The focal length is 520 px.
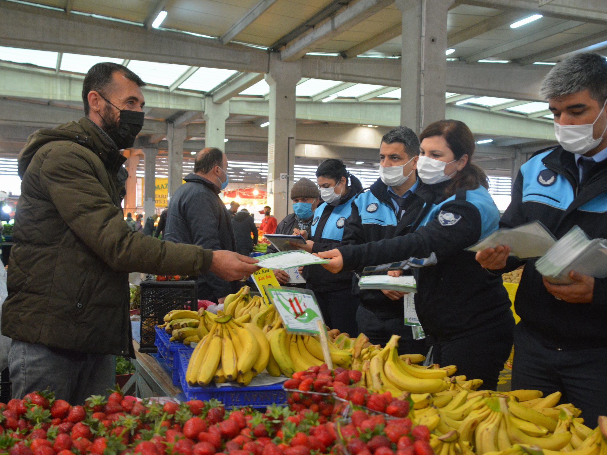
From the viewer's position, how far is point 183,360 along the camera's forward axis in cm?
202

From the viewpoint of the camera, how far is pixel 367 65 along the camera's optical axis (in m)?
12.0

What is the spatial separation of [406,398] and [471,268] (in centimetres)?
106

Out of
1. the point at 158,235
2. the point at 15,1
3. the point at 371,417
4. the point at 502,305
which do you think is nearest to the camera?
the point at 371,417

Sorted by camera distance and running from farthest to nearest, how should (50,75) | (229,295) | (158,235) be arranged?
(50,75), (158,235), (229,295)

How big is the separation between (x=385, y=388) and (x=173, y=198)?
2.61m

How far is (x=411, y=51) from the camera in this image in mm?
7321

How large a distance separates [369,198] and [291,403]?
6.24ft

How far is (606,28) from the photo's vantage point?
10.0 meters

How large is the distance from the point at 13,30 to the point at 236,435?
1034 centimetres

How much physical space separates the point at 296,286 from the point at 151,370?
206 cm

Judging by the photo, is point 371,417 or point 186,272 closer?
point 371,417

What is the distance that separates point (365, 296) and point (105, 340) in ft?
4.56

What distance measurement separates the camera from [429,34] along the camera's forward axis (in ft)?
23.6

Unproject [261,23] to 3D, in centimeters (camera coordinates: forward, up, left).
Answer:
(1013, 393, 81)

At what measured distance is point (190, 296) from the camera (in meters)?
2.82

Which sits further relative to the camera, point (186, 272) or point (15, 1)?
point (15, 1)

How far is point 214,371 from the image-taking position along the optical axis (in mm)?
1801

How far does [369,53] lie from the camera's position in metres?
12.1

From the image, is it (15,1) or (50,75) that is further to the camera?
(50,75)

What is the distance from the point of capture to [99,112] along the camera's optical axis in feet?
7.04

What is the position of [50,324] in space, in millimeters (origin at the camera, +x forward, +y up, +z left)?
(1878, -351, 920)

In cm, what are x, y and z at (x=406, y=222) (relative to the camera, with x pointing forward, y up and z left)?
(252, 2, -49)
